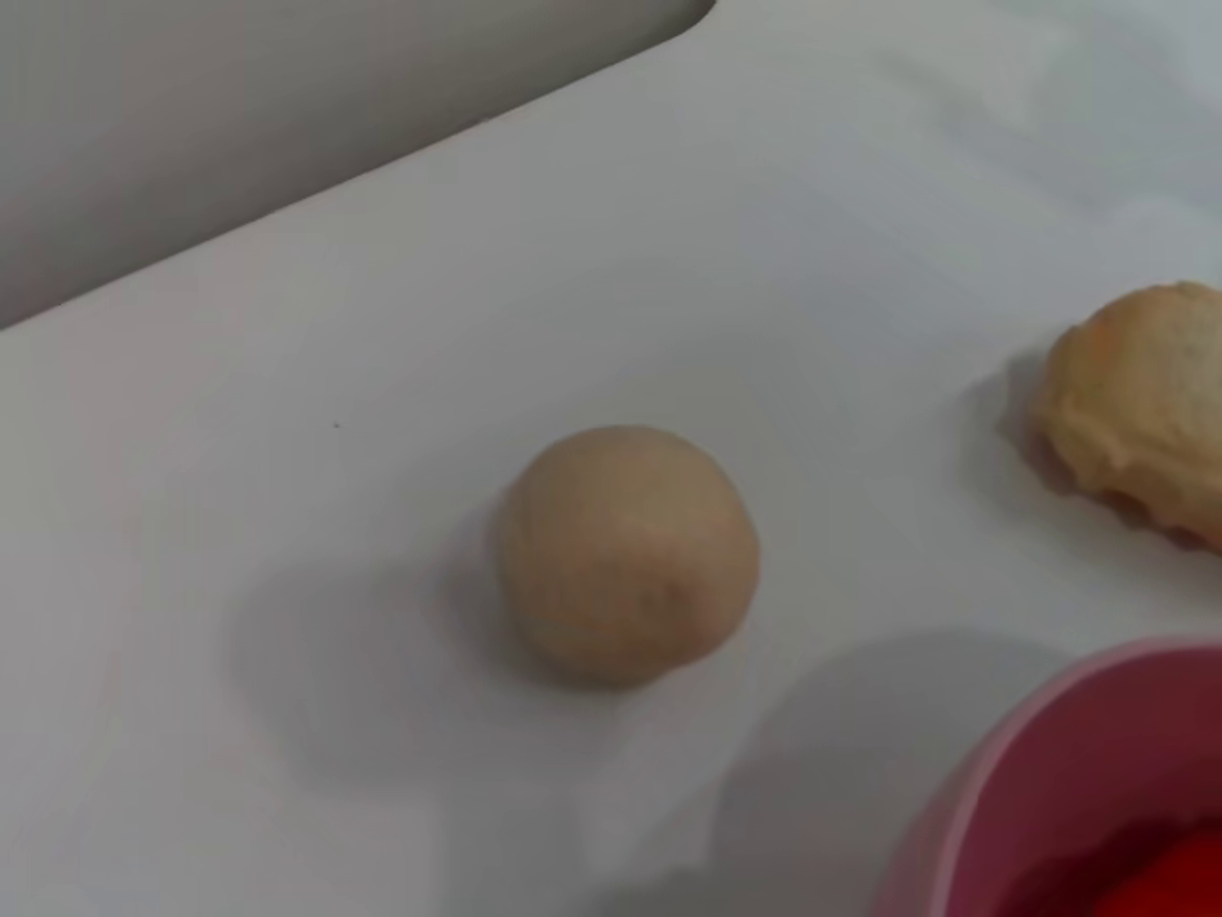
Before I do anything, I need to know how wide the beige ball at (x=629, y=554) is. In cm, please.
5.8 cm
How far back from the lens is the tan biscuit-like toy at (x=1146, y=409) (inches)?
11.5 in from the camera.
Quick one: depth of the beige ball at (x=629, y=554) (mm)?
249 mm from the camera.
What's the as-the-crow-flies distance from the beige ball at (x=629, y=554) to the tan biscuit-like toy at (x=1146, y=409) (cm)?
Roughly 14.1 cm in a straight line.
